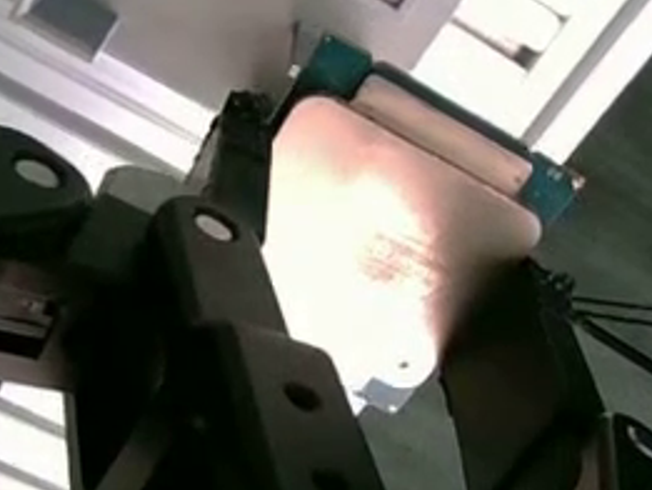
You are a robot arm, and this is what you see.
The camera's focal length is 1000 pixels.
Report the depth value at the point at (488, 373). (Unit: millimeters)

~147 millimeters.

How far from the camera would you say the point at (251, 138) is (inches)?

~5.4 inches.

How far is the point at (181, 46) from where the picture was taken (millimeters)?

~390 millimeters.

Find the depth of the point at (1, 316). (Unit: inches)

~4.0 inches.

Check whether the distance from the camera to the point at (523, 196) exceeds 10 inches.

No.

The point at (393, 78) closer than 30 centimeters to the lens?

Yes.

